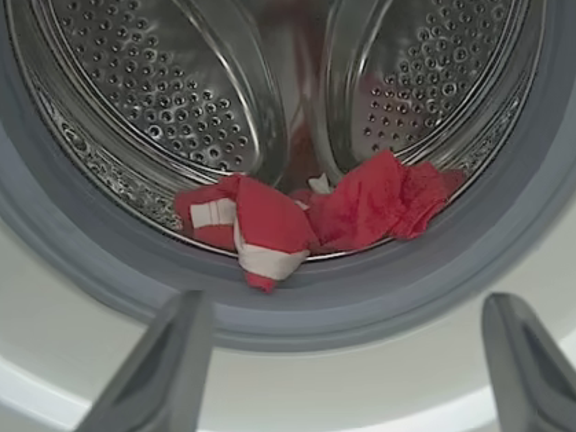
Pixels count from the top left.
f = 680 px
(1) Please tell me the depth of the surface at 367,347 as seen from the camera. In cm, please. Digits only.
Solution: 38.1
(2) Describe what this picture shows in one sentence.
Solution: A view into the open drum of a front-loading washing machine, with red and white fabric lying at the bottom and two gripper fingers at the lower edge.
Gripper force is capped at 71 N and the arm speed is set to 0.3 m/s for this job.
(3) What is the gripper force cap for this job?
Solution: 71 N
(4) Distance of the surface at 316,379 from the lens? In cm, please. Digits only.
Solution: 39.1
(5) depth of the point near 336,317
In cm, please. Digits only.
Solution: 36.6
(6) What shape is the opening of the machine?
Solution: Round
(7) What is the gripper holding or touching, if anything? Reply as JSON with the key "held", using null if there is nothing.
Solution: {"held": null}
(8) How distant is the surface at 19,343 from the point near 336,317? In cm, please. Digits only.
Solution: 16.8
